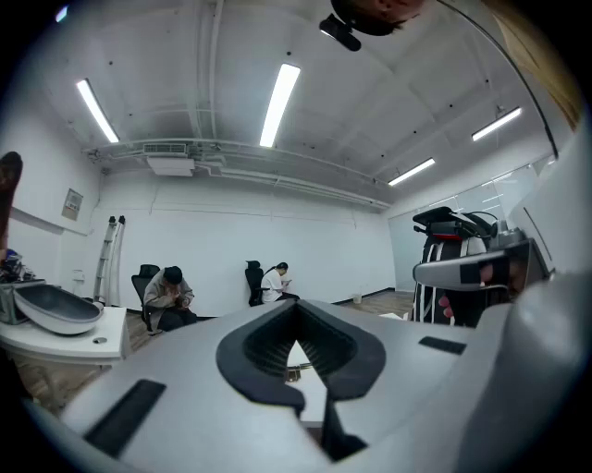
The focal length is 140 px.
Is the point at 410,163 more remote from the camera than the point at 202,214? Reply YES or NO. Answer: YES.
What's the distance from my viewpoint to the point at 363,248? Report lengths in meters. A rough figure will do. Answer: 3.7 m.
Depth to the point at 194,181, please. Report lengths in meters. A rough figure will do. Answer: 2.4 m.
